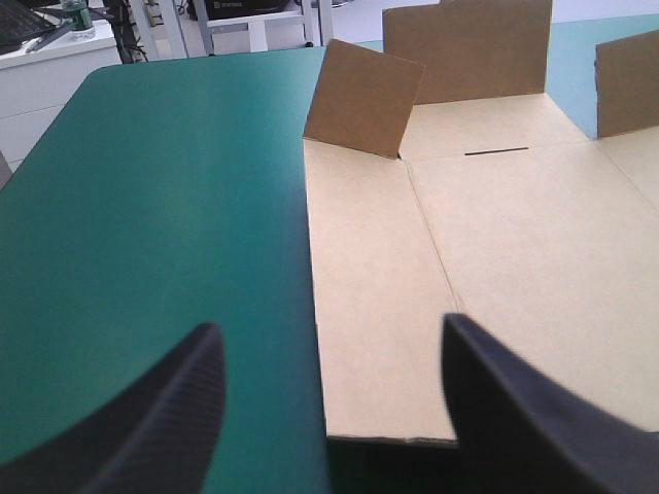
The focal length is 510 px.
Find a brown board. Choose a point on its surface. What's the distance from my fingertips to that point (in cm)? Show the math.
Where the fingertips would meet: at (332, 355), depth ≈ 12.0 cm
Brown board: at (628, 62), depth ≈ 46.7 cm
Ahead = object depth - fingertip depth = 46.7 - 12.0 = 34.7 cm
Right of the fingertips ≈ 27.3 cm
Down from the fingertips ≈ -17.7 cm
Straight-line distance = sqrt(ahead^2 + right^2 + down^2) = sqrt(34.7^2 + 27.3^2 + (-17.7)^2) = 47.6 cm
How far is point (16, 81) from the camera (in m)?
1.418
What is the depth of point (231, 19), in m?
2.887
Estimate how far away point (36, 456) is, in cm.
6.9
